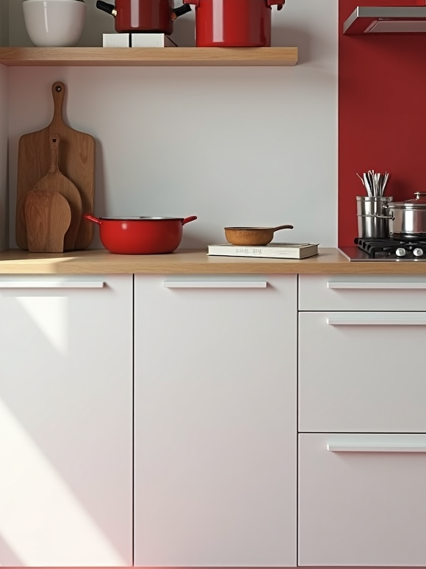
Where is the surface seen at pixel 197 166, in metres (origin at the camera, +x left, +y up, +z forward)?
(0.05, 0.42, 3.01)

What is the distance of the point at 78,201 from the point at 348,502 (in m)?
1.35

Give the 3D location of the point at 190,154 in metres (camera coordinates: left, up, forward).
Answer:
(0.08, 0.46, 3.00)

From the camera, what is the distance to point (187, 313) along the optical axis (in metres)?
2.44

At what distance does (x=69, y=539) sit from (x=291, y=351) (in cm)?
85

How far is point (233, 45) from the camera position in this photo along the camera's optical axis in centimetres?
270

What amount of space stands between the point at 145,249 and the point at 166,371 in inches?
16.7

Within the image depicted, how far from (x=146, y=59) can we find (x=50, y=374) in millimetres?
1047

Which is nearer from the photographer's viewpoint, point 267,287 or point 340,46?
point 267,287

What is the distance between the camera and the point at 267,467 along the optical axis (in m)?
2.47

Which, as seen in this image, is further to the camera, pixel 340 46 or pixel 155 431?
pixel 340 46

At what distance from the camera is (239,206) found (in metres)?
3.01

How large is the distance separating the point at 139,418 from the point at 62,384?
0.24 m

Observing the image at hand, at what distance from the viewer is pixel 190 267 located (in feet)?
7.94

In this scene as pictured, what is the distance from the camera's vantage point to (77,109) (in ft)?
9.86

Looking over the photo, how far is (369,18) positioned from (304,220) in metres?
0.74

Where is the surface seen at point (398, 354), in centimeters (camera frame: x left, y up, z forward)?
(-53, -20, 242)

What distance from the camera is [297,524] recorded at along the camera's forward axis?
248 cm

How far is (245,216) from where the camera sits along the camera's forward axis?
3.01 metres

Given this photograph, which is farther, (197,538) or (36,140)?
(36,140)

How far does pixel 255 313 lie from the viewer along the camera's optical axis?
244 cm
